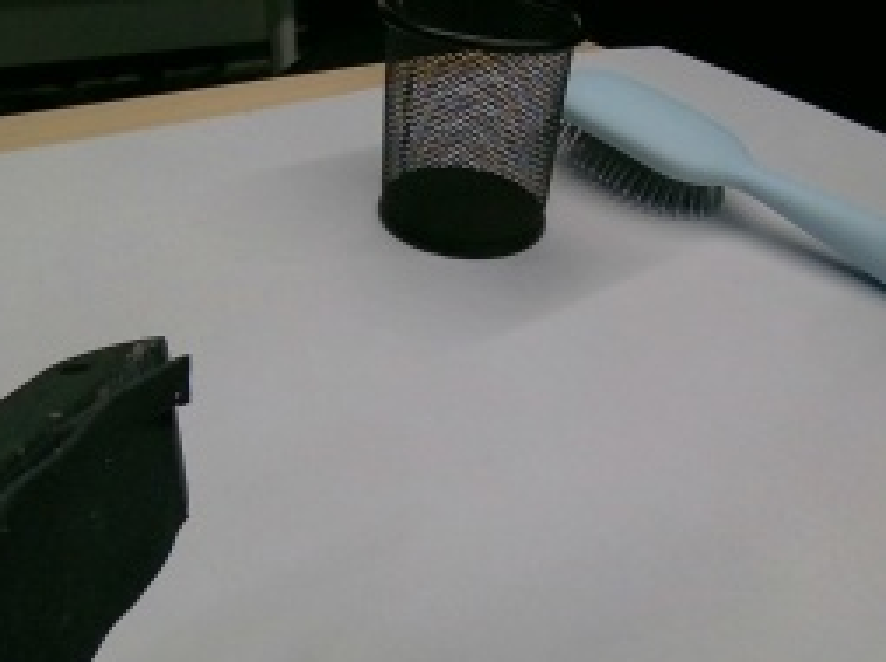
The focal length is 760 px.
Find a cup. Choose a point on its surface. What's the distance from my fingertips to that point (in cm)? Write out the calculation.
Where the fingertips would meet: pixel (568, 378), depth ≈ 11.2 cm
Cup: pixel (457, 183), depth ≈ 33.0 cm
Ahead = object depth - fingertip depth = 33.0 - 11.2 = 21.8 cm
Right of the fingertips ≈ -2.9 cm
Down from the fingertips ≈ -8.1 cm
Distance = √(ahead² + right² + down²) = √(21.8² + (-2.9)² + (-8.1)²) = 23.4 cm
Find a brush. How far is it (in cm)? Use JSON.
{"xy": [642, 145], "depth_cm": 39.4}
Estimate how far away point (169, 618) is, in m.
0.195
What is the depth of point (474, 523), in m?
0.232
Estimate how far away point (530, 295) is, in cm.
33.5
